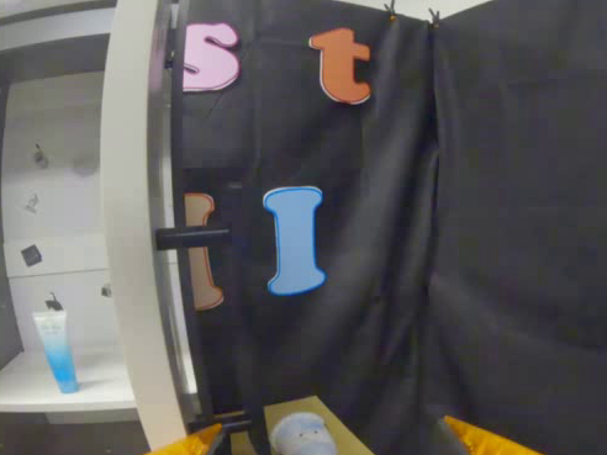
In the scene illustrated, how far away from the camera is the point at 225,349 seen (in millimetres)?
918

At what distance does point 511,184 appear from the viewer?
893 millimetres

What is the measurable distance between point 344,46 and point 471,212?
2.042 ft

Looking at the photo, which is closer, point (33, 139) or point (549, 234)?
point (33, 139)

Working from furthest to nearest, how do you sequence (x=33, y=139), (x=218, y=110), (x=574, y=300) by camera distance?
1. (x=218, y=110)
2. (x=574, y=300)
3. (x=33, y=139)

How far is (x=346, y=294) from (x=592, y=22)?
1025 mm

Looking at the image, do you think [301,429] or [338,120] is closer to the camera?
[301,429]

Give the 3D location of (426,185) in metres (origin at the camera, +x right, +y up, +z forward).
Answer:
(0.340, 0.140, 1.091)

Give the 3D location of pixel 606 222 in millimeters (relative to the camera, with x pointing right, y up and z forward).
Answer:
(628, 33, 676)

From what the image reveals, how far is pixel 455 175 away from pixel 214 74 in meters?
0.691

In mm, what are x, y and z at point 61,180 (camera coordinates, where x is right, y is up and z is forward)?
(-454, 113, 659)

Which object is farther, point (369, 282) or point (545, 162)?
point (369, 282)

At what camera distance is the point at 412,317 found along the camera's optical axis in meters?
1.120

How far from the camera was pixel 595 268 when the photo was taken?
69.6cm

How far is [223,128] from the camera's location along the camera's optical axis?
912mm

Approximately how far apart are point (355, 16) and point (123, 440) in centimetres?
131.2

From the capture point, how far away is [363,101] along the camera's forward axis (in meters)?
1.033

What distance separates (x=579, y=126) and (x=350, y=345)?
34.13 inches

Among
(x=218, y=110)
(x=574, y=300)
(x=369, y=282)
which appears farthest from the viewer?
(x=369, y=282)

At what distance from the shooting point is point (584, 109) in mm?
704

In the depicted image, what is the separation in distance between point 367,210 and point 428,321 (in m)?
0.424

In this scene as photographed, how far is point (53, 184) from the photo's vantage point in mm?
654

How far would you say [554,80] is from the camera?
0.761 meters
